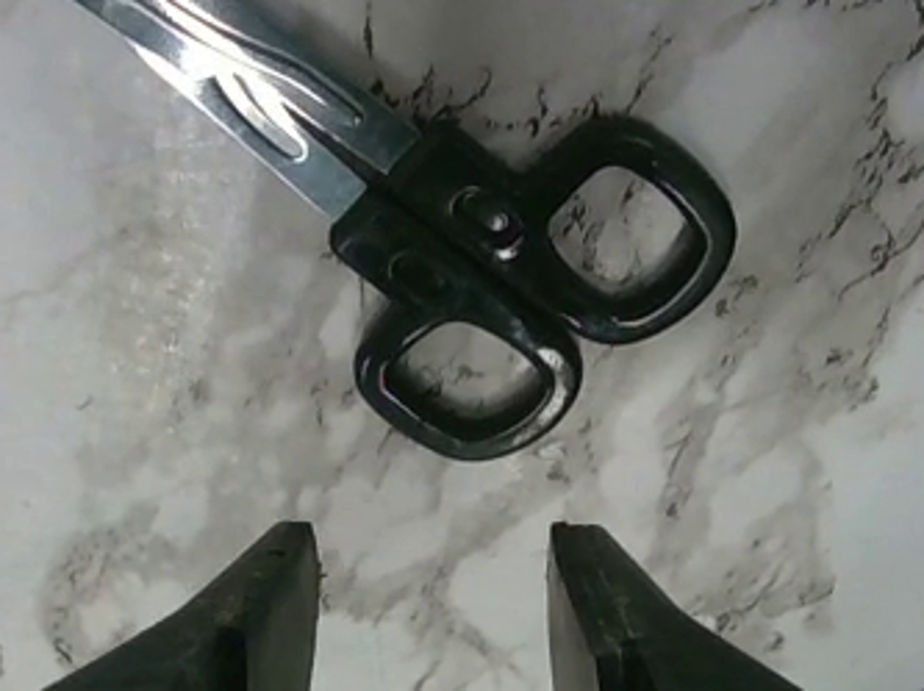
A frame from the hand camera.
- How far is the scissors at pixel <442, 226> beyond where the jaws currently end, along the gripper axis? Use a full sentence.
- To be level with the scissors at pixel <442, 226>, the gripper must still advance 3.8 centimeters.
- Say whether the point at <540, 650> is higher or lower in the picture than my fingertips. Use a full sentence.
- The point at <540, 650> is lower in the picture.
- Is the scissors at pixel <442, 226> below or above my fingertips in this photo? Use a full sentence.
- In the photo, the scissors at pixel <442, 226> is above the fingertips.
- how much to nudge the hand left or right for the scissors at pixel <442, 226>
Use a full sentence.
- The sideways correction needed to align the end effector with the scissors at pixel <442, 226> is 0.2 centimeters right.
